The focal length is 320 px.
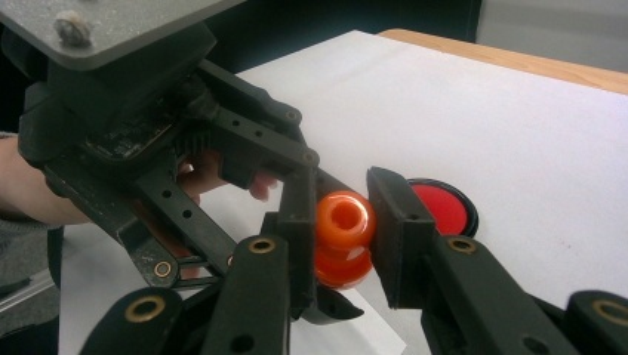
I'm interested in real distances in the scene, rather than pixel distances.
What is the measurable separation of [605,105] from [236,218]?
351 mm

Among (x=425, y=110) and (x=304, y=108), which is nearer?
(x=425, y=110)

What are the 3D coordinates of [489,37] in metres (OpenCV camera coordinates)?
(0.878, -0.696, 1.593)

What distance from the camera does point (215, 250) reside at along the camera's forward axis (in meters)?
0.107

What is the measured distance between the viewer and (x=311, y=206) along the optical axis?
8.0cm

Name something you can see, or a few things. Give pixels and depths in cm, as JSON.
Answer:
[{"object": "orange stamp", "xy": [341, 237], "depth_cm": 8.8}]

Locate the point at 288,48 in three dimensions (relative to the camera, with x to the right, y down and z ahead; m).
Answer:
(-0.048, -0.242, 0.603)

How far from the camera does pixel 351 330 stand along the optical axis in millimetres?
177

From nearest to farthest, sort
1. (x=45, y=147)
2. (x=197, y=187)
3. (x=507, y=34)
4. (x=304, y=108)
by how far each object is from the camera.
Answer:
(x=45, y=147) → (x=197, y=187) → (x=304, y=108) → (x=507, y=34)

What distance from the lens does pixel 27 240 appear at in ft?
4.145

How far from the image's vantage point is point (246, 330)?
1.89 inches

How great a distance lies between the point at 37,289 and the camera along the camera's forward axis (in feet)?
3.527

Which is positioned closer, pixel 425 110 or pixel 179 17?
pixel 179 17

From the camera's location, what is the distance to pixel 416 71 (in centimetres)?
41.6

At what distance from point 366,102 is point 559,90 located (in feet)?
0.649

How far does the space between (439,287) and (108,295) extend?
0.235m

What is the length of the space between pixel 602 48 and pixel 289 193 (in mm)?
1744

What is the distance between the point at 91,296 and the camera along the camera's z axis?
22.2 centimetres
